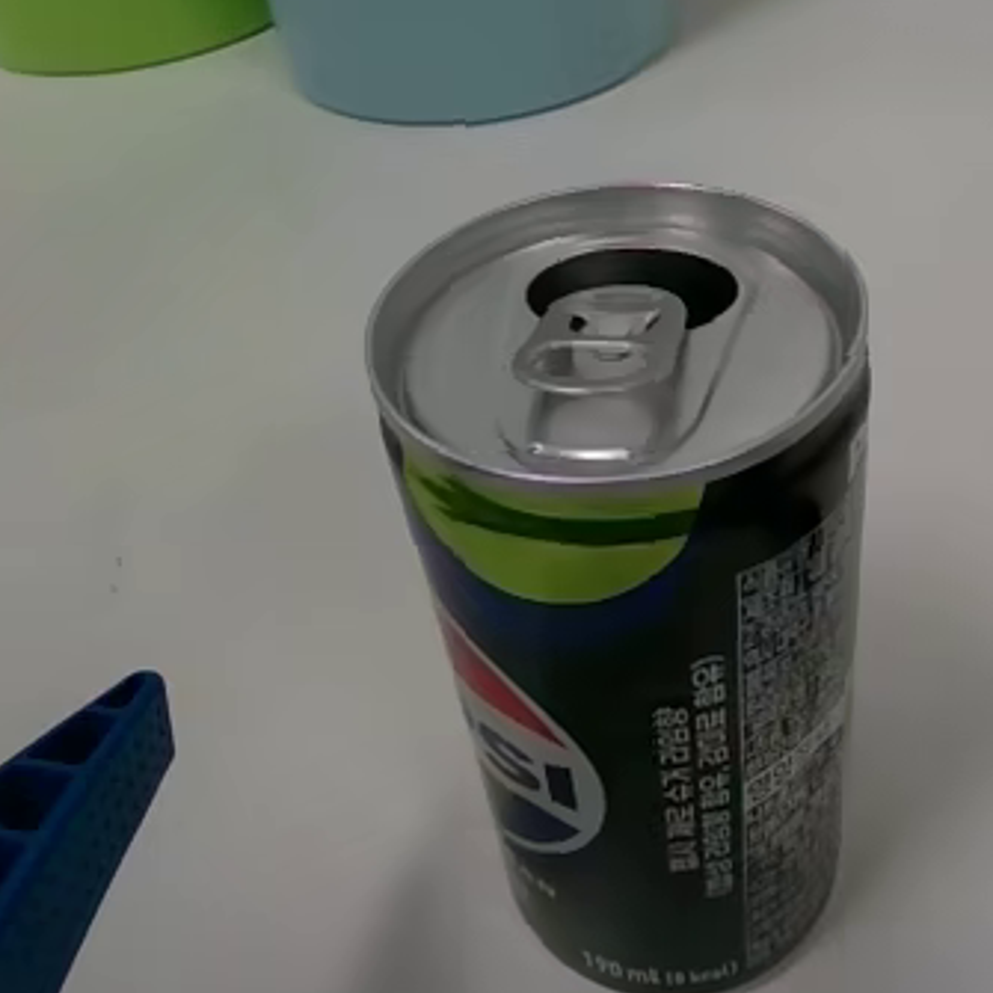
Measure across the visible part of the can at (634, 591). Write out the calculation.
Physical size ≈ 4.6 cm
Endpoints: (436, 604), (856, 578)
Size in the image = √((856 − 436)² + (604 − 578)²) = 421 px
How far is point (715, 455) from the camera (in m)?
0.10
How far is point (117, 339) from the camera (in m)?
0.31
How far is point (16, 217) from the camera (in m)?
0.37
